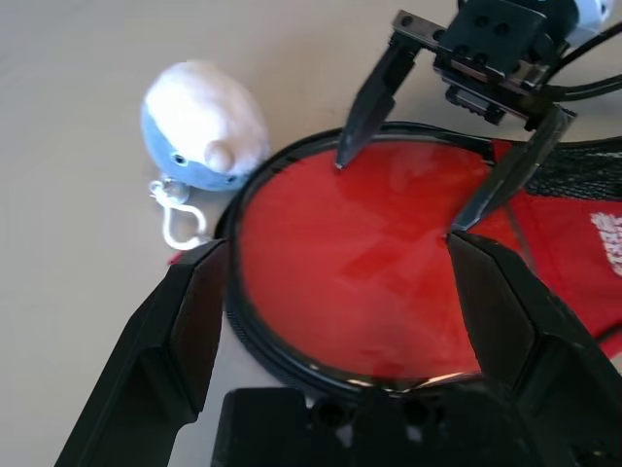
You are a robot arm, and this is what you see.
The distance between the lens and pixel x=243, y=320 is 180 mm.
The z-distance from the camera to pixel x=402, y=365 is 168 mm.
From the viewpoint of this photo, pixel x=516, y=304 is 77 mm away.
